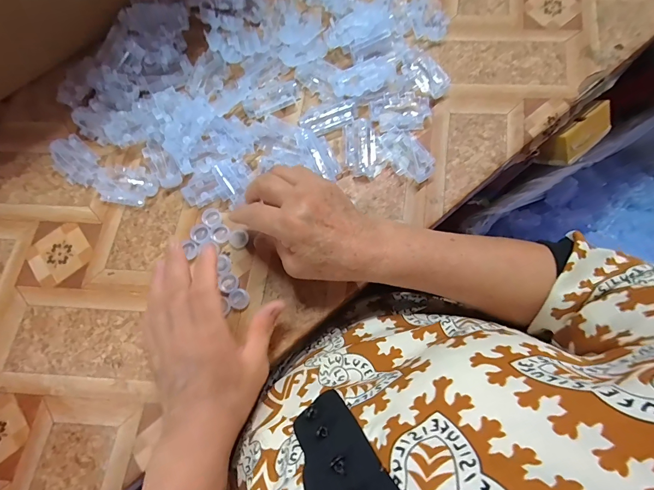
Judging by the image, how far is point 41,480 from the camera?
318 mm

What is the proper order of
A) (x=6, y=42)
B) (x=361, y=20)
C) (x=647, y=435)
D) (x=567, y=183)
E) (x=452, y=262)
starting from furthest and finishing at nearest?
(x=567, y=183) → (x=6, y=42) → (x=361, y=20) → (x=452, y=262) → (x=647, y=435)

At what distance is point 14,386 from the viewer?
0.343m

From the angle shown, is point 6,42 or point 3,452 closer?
point 3,452

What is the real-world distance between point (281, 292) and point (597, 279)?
0.921 feet

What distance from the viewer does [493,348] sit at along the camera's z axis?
0.213 m

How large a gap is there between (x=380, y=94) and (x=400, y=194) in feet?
0.424

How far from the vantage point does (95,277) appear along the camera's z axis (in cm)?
36.9

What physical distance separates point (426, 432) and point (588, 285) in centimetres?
20.0

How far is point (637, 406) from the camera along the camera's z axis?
0.149 m

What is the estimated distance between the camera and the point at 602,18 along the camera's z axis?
0.447 metres

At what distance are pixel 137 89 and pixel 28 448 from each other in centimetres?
39.0

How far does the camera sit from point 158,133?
39.7 cm

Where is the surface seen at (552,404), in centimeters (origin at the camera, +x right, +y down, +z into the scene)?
(10.9, 7.7, 16.7)

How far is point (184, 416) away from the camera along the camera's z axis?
10.51 inches

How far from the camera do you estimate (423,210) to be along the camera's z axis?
37.8cm

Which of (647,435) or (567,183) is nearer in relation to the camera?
(647,435)

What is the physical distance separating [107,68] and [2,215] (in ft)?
0.679

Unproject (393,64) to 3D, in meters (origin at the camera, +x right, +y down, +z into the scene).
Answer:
(0.081, -0.221, 0.423)

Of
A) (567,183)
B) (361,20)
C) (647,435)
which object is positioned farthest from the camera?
(567,183)

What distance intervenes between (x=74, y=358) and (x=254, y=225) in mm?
231

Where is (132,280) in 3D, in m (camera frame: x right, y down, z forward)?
(-0.206, 0.037, 0.367)

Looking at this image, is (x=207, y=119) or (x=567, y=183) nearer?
(x=207, y=119)
